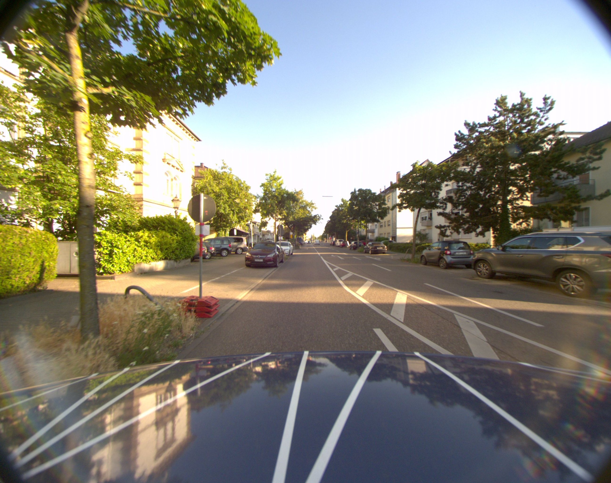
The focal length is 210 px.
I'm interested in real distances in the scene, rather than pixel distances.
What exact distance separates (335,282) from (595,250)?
22.9 feet

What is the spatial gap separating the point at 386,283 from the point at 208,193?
22198 mm

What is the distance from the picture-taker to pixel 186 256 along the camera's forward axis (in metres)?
11.8

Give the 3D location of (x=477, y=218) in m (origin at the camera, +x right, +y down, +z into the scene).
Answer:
(12.02, -1.75, 15.07)

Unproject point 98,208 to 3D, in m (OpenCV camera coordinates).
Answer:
(-8.55, -1.46, 8.83)

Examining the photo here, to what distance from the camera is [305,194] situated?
42814mm

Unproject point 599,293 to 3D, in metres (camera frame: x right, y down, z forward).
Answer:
(7.36, 1.24, 5.40)

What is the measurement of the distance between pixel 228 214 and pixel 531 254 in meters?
23.6

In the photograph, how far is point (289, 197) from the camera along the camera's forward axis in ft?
59.6

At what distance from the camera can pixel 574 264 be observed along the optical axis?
578cm

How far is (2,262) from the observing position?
4580 millimetres

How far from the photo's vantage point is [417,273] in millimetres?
10467

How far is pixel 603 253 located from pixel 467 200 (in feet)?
36.8

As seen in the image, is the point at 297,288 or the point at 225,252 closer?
the point at 297,288

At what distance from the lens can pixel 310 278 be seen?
30.0 ft

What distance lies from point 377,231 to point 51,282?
189ft

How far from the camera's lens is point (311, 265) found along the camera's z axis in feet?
45.2

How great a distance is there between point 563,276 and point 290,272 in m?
9.51

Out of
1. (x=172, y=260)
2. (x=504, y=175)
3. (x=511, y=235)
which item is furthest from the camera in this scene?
(x=511, y=235)

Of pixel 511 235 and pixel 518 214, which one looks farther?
pixel 511 235

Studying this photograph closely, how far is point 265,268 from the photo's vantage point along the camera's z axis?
12.5 m

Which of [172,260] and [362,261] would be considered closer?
[172,260]

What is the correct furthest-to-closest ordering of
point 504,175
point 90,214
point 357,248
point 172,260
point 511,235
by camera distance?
point 357,248 → point 511,235 → point 504,175 → point 172,260 → point 90,214
